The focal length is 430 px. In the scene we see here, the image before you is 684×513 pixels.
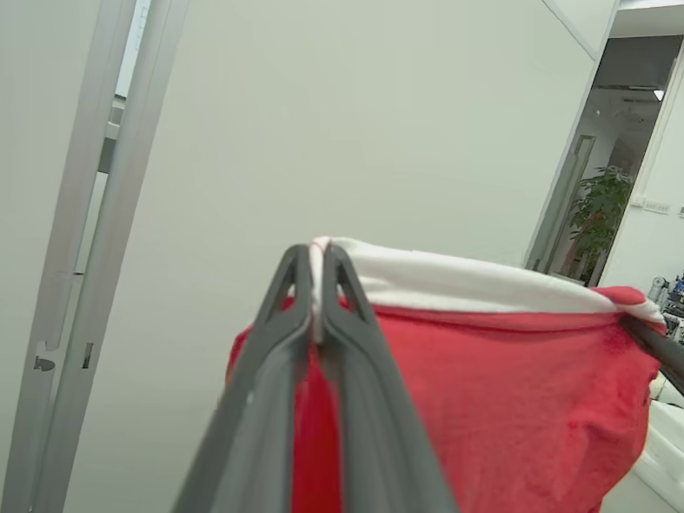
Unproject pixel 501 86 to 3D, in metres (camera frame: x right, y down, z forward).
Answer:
(0.311, -0.332, 0.838)

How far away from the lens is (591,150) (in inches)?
165.71

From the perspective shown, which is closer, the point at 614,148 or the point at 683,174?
the point at 683,174

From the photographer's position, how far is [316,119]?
59.8cm

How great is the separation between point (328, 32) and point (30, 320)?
20.30 inches

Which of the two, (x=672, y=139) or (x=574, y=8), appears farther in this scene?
(x=672, y=139)

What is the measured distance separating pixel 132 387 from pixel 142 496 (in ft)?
0.638

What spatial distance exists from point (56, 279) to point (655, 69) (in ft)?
15.021

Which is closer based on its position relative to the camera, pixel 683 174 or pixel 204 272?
pixel 204 272

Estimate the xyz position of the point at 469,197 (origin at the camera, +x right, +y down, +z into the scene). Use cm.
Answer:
(26.0, -12.1, 89.0)

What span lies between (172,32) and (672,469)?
222.6 cm

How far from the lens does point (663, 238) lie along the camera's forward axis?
11.253 ft

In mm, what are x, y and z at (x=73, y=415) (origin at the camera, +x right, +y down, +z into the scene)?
(-336, 200, 507)

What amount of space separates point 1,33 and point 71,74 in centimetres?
6.6

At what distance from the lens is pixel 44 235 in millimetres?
426

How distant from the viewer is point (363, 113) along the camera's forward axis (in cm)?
64.8

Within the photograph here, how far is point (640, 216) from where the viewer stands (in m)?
3.581

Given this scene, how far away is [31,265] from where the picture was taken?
427mm

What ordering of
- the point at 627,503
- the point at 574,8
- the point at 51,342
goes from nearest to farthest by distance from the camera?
the point at 51,342, the point at 574,8, the point at 627,503

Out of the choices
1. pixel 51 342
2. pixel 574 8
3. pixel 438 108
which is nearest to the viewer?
pixel 51 342

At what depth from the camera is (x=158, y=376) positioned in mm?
567

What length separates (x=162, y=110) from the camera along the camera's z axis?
1.511 ft

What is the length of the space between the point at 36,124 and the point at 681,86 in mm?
4485
